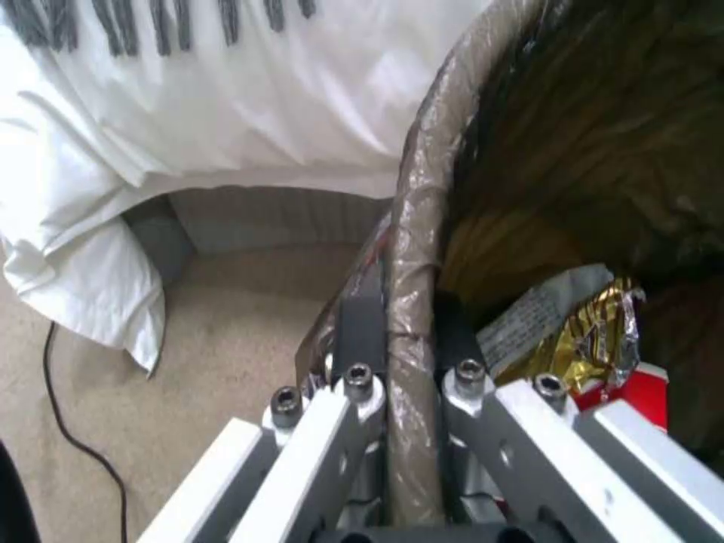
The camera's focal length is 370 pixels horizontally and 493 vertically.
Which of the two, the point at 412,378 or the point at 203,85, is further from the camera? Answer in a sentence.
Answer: I think the point at 203,85.
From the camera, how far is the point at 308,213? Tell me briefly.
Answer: Roughly 718 mm.
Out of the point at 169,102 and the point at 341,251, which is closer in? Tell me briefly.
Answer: The point at 169,102, it seems.
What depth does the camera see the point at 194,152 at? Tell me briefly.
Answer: 496 mm.
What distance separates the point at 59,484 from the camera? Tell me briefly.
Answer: Roughly 579 mm.
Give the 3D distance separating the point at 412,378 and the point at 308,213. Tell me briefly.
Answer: 635 mm or so.
